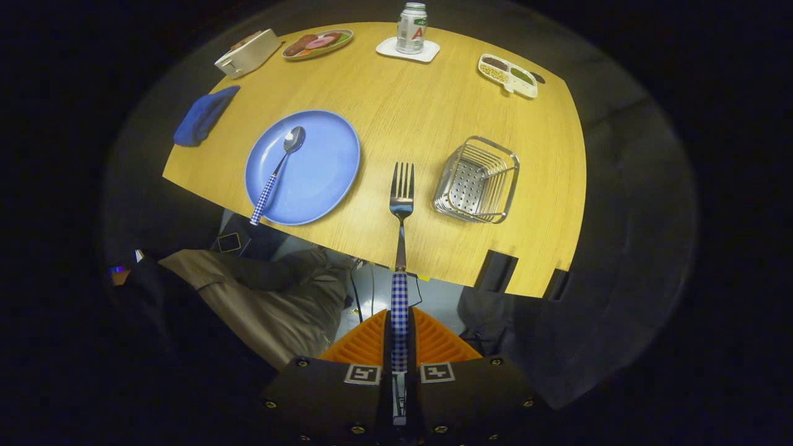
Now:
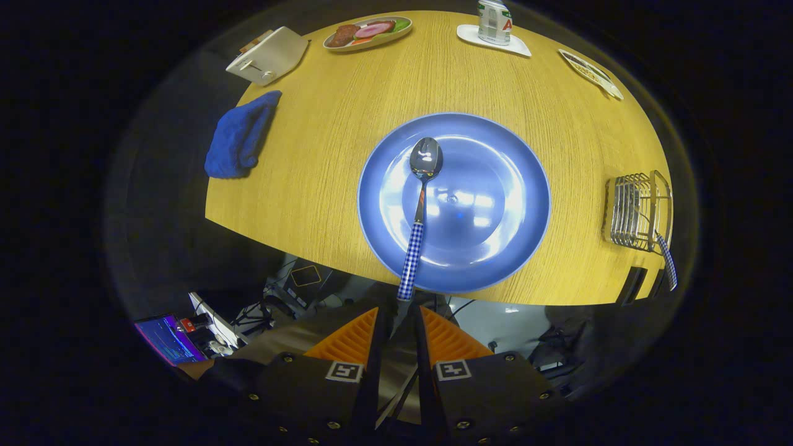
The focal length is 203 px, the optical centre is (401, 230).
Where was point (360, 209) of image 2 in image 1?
[247, 168]
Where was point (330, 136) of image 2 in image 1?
[252, 123]
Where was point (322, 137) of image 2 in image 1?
[248, 123]
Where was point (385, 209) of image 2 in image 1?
[262, 170]
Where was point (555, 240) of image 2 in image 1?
[373, 201]
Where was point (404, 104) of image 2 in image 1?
[300, 103]
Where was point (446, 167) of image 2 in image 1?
[302, 145]
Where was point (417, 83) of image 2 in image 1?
[316, 88]
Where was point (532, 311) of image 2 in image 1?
[438, 306]
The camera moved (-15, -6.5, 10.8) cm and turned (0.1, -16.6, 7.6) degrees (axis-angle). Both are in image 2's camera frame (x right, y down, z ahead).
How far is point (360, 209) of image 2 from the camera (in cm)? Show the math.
In image 1: (247, 168)
Lens distortion: too large to triangulate
Depth by eye ≈ 22.0 cm
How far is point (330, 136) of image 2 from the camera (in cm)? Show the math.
In image 1: (252, 123)
Lens distortion: too large to triangulate
Depth by eye ≈ 25.8 cm
